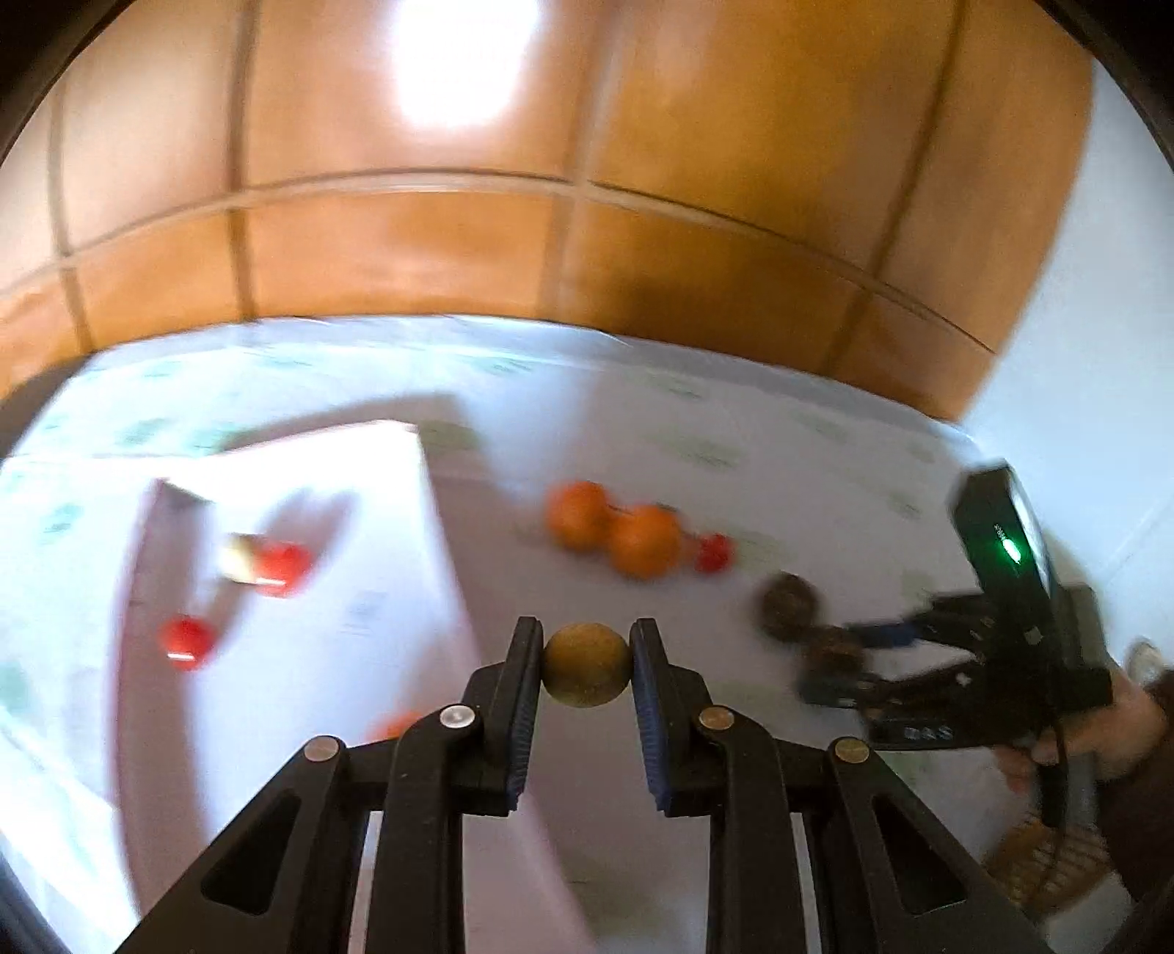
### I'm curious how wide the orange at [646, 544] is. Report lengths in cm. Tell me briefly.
4.0 cm, roughly.

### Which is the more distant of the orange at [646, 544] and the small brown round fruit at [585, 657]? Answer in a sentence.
That's the orange.

